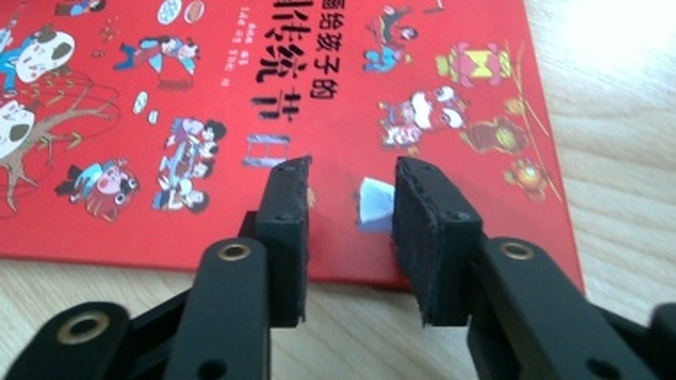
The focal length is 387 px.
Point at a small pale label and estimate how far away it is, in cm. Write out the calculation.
Location: (376, 202)
Edge pixels: (375, 179), (375, 229)
Apparent span = 229 - 179 = 50 px
Real span ≈ 1.5 cm
Depth = focal length × real span / apparent span = 387 × 1.5 / 50 = 11.6 cm
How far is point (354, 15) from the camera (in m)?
0.154
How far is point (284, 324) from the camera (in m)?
0.076
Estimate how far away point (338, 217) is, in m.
0.115
